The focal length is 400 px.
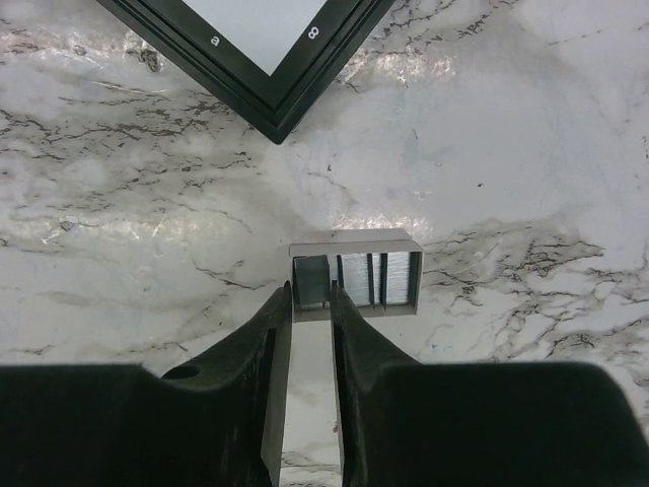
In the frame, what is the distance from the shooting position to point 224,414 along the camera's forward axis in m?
0.061

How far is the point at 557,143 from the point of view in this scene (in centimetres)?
16.4

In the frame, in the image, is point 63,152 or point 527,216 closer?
point 63,152

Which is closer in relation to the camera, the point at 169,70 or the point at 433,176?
the point at 169,70

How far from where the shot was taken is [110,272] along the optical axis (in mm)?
160

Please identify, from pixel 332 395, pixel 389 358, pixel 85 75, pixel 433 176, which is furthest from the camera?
pixel 332 395

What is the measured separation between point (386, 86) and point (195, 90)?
0.070m

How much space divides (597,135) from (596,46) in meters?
0.035

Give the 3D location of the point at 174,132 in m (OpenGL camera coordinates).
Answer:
(-0.055, 0.041, -0.144)

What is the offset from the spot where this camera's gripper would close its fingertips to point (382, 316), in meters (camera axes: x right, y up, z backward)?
(0.030, -0.011, -0.024)

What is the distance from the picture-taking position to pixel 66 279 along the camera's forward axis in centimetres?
15.9

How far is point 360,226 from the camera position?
16.7 cm

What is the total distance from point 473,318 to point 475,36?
0.122 meters

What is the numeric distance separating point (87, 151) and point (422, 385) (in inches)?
5.97

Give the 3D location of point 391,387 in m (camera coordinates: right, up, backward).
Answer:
(0.006, -0.014, -0.039)

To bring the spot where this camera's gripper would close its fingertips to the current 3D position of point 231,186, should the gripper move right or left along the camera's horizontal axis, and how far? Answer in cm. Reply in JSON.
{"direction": "left", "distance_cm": 3.1}

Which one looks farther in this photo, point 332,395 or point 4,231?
point 332,395

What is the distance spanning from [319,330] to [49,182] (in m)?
0.122

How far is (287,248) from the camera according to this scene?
0.544ft

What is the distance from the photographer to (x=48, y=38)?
0.423 ft

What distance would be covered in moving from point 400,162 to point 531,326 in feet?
0.361

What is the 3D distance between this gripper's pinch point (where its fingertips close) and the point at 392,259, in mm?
39

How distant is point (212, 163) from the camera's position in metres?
0.150

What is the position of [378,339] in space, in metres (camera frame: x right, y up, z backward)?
(0.012, -0.022, -0.095)

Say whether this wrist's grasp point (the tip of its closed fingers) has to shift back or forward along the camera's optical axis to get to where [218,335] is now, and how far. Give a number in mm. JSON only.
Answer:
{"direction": "forward", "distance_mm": 27}

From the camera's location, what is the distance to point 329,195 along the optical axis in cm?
16.0

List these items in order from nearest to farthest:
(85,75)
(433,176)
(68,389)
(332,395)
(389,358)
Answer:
(68,389) < (389,358) < (85,75) < (433,176) < (332,395)
